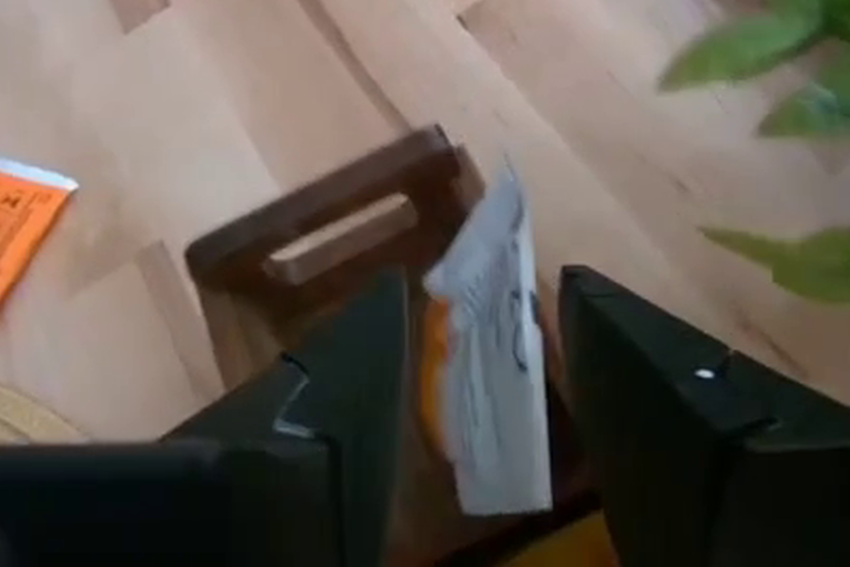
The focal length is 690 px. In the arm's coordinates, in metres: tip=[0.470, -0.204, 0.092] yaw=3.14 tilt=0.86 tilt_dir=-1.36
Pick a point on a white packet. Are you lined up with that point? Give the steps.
White packet: pixel (488, 338)
Going straight down, the gripper lands at: (510, 328)
Error right in the image ≈ -0.005 m
Error up in the image ≈ -0.001 m
Image right, in the arm's axes = (cos(yaw), sin(yaw)) = (cos(3.14), sin(3.14)) = (-1.000, 0.002)
Image up, in the arm's axes = (-sin(yaw), cos(yaw)) = (-0.002, -1.000)
Move = error right × image right + error up × image up = -0.005 × (-1.000, 0.002) + (-0.001) × (-0.002, -1.000) = (0.005, 0.001) m
Goal = tip + move = (0.470, -0.204) + (0.005, 0.001) = (0.475, -0.203) m
Length of the move = √(0.005² + 0.001²) = 0.005 m
Lined up (within 0.02 m)? 0.005 < 0.02, so yes
